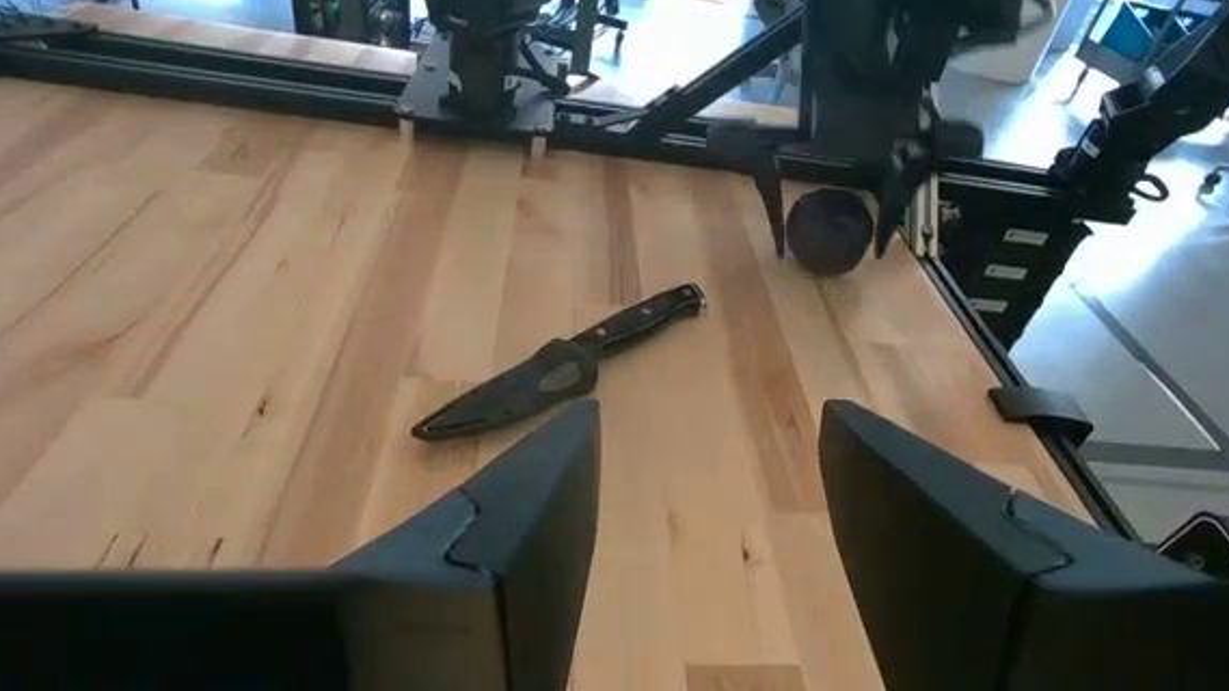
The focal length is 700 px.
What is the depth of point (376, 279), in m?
0.43
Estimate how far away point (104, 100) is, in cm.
54.5
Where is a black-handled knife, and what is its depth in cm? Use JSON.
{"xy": [551, 378], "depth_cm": 37.1}
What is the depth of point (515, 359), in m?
0.39
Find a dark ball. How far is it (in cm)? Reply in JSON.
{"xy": [830, 229], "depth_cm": 50.8}
